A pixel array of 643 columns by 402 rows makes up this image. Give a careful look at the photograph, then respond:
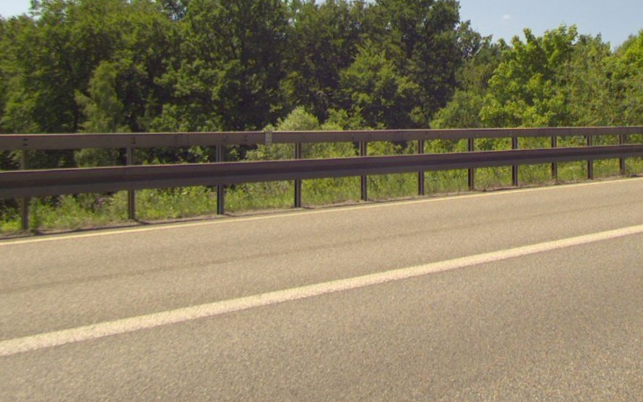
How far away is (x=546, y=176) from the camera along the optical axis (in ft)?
51.2

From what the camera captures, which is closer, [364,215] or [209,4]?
[364,215]

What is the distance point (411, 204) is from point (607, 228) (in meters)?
3.28

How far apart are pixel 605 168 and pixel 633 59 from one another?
20.9m

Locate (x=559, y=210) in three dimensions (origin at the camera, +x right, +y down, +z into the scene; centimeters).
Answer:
(356, 14, 1050)

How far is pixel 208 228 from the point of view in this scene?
916 cm

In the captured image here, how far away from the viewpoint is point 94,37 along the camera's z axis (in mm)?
61741

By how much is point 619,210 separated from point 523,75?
25.9m

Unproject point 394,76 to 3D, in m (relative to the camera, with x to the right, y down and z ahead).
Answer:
(6.51, -10.66, 62.75)

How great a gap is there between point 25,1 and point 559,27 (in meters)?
45.4

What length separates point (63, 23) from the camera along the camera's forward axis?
205ft

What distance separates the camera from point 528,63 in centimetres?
3474

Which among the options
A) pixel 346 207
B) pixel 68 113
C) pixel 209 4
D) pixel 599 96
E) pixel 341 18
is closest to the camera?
pixel 346 207

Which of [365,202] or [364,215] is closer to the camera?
[364,215]

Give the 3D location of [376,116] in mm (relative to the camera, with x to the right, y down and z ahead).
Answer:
(4804, -7037, 61447)

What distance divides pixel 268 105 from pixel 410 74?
830 inches

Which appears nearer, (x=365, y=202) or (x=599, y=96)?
(x=365, y=202)

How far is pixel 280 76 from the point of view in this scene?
67.4 m

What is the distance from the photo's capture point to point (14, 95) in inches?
2385

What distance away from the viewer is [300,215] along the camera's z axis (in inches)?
403

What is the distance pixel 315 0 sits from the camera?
7040cm

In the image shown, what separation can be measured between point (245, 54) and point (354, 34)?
17778mm

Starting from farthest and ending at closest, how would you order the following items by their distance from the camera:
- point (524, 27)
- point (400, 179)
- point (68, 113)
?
point (68, 113) > point (524, 27) > point (400, 179)
